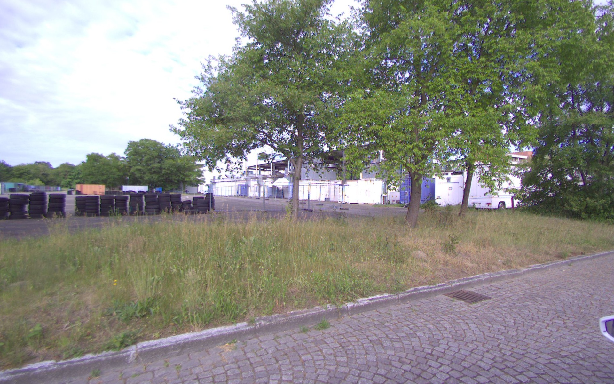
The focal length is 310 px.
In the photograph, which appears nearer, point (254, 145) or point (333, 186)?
point (254, 145)

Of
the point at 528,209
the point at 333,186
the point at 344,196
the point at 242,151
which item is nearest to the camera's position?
the point at 242,151

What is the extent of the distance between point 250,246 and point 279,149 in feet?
15.3

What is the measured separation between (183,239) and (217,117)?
468cm

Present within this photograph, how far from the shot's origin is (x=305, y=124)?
32.2 ft

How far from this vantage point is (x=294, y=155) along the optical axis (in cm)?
1002

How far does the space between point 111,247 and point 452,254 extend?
6.50 metres

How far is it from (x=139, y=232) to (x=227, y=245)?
84.9 inches

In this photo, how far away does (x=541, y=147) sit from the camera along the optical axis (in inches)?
539

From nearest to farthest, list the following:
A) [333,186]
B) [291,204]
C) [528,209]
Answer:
[291,204] → [528,209] → [333,186]

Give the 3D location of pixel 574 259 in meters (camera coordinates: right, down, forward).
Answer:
(6.34, 1.50, 7.52)

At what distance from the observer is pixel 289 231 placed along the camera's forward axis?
268 inches

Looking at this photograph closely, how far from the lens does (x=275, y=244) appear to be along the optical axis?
5.78 m

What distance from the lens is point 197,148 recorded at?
9.15 meters

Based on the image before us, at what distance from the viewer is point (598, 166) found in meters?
12.8

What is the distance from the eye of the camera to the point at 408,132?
10295mm

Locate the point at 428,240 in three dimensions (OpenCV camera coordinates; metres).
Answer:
(2.95, 1.09, 7.80)

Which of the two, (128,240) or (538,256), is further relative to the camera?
(538,256)

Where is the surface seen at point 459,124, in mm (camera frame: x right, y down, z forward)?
(3969, -1775, 8320)

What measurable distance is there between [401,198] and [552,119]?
63.6 feet

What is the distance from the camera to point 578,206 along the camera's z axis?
13.5 meters

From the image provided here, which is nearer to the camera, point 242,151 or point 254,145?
point 254,145

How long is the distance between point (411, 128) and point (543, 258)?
170 inches
